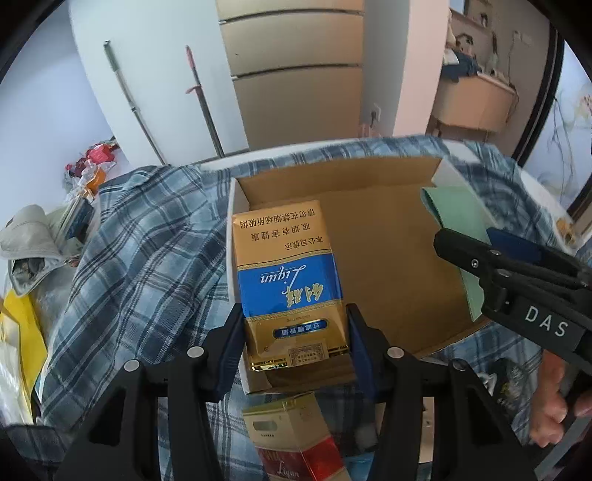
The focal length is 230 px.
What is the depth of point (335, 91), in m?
0.755
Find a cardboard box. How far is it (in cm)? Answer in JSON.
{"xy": [407, 293], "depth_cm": 17.2}
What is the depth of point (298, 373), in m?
0.144
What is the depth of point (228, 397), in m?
0.135
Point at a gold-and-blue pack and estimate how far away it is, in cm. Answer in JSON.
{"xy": [286, 269], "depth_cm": 11.2}
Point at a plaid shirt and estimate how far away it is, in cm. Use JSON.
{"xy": [148, 293], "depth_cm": 16.6}
